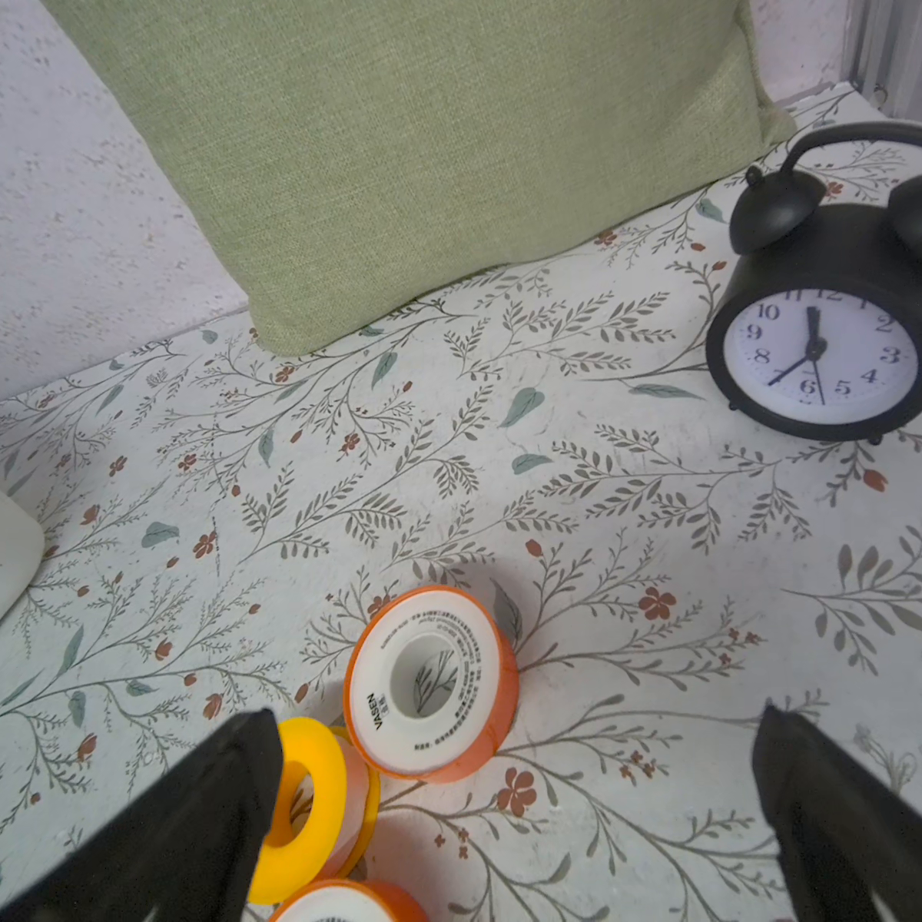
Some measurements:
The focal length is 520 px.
Q1. If the gripper moves 0.022 m in the direction it points, is it still short of the orange tape roll near (346, 894), or not? (yes/no)
A1. Yes

Q2. Figure out whether the orange tape roll near (346, 894) lies left or right of the hand.
A2. left

Q3. how far till the fingertips are even with the spool near (432, 667)
Use m. Number only.
A3. 0.114

Q4. Checking alignment with the spool near (432, 667): does the arm go left or right?
A4. left

